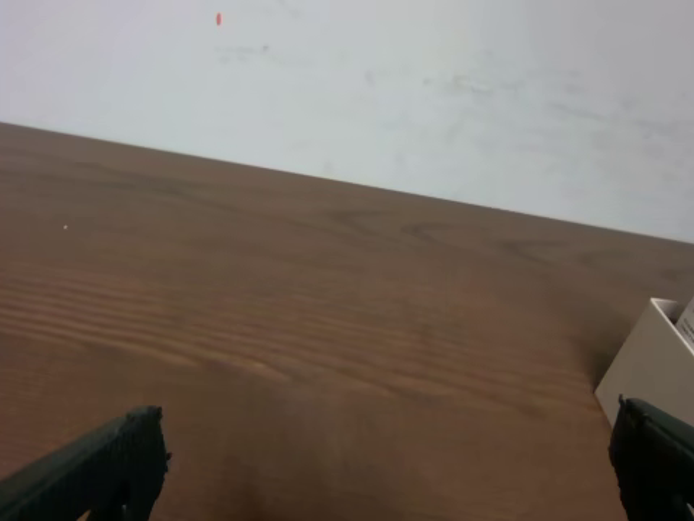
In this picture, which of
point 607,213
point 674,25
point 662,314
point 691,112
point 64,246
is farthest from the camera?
point 607,213

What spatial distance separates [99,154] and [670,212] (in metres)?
0.72

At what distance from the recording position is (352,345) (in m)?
0.36

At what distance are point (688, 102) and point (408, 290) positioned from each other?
16.08 inches

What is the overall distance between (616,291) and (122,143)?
0.61 metres

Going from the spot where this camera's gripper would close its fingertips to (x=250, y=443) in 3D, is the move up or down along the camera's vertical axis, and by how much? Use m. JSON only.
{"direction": "down", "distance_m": 0.072}

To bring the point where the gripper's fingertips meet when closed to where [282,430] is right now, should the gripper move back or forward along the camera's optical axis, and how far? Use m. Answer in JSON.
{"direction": "forward", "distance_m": 0.192}

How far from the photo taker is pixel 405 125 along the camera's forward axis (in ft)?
1.85

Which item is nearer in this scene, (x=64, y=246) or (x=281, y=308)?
(x=281, y=308)

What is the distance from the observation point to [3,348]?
313 millimetres

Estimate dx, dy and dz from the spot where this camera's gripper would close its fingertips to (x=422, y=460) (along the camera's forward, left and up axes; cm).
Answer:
(18.4, -4.0, -8.7)

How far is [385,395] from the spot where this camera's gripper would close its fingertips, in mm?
233

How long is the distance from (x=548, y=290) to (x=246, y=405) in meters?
0.32

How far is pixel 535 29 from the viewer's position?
49.3cm

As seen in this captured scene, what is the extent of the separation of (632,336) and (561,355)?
0.08 meters

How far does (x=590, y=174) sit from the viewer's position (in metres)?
0.57

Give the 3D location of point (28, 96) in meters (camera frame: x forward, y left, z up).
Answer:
(0.595, 0.386, 0.199)

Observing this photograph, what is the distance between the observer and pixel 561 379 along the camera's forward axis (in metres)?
0.35

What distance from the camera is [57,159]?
0.55 metres

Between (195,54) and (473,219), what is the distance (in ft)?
1.24

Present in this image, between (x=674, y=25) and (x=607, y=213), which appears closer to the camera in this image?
(x=674, y=25)

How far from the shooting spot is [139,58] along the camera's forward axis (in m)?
0.56

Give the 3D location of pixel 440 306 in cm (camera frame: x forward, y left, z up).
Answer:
(41.5, -8.4, -4.1)

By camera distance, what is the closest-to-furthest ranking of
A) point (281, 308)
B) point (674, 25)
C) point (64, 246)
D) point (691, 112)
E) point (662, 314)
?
1. point (662, 314)
2. point (281, 308)
3. point (64, 246)
4. point (674, 25)
5. point (691, 112)

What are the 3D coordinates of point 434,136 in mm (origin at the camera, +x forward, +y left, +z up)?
(568, -107, 151)

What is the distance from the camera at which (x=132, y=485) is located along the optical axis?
86mm

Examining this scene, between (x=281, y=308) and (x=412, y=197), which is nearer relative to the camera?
(x=281, y=308)
